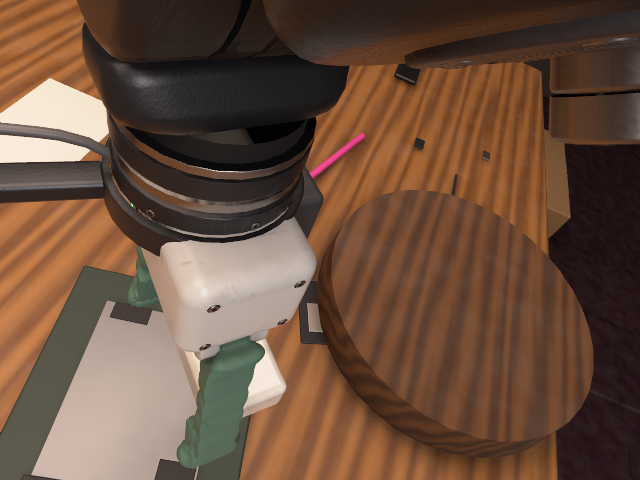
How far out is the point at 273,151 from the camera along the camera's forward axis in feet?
0.45

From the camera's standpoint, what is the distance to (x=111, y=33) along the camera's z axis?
0.09 meters

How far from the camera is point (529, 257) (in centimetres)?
69.4

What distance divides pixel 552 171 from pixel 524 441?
1.72 metres

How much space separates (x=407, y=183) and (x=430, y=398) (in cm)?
40.4

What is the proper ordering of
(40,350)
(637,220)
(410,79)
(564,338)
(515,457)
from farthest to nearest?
(637,220) > (410,79) > (564,338) > (515,457) > (40,350)

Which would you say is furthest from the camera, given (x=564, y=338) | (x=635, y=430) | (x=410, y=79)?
(x=635, y=430)

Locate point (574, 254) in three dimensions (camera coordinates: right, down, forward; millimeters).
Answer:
(1082, 62, 2051)

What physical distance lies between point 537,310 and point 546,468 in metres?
0.19

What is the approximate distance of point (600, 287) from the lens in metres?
1.97

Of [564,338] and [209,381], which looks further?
[564,338]

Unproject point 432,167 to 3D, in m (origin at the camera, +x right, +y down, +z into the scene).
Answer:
(0.201, -0.130, 0.863)

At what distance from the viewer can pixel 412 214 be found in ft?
2.23

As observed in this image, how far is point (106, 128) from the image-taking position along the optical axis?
69.4 cm

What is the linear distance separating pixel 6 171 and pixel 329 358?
18.51 inches

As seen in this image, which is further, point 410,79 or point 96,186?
point 410,79

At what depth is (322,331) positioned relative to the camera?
59.1 cm

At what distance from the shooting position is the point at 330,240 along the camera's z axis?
2.262 feet

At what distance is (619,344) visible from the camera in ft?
5.91

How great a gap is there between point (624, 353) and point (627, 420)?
27.6 centimetres

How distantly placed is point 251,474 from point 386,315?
0.22 meters

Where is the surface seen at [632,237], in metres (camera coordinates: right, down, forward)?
(1.457, -0.012, 2.249)

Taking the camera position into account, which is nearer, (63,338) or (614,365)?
(63,338)
